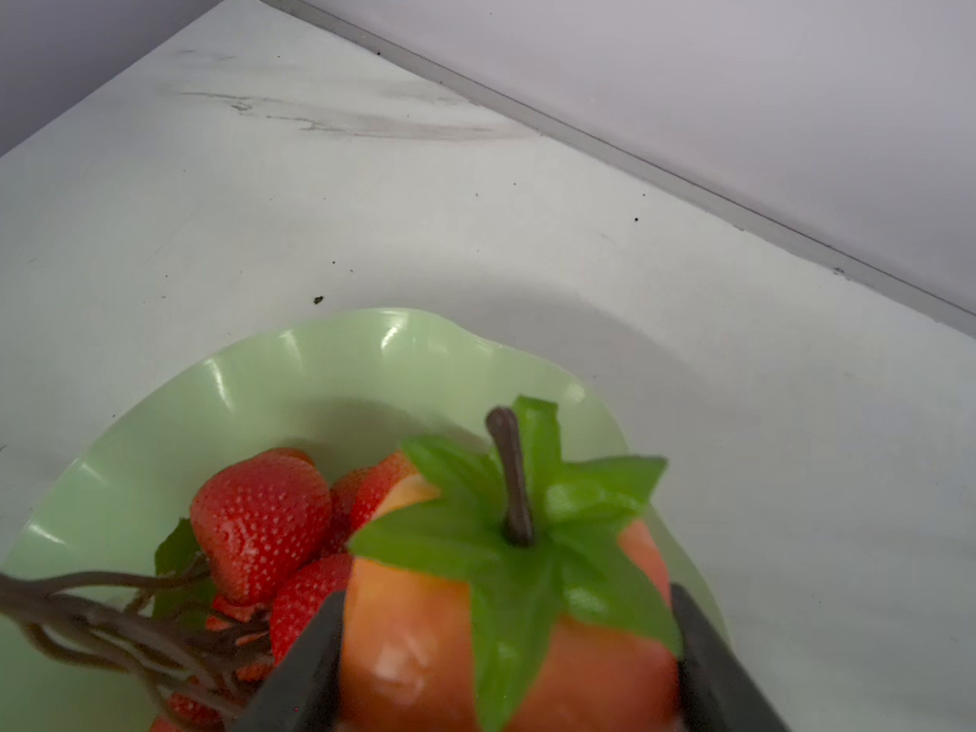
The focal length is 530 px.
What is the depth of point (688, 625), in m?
0.079
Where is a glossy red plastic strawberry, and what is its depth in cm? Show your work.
Pixel: (259, 515)
Opposite edges: (212, 477), (302, 565)
Apparent span = √((302 - 212)² + (565 - 477)²) = 126 px
True span ≈ 3.7 cm
Distance = focal length · true span / apparent span = 530 · 3.7 / 126 = 15.6 cm
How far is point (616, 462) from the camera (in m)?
0.086
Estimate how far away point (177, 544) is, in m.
0.157
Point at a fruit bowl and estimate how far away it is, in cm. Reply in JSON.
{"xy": [28, 726], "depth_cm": 16.1}
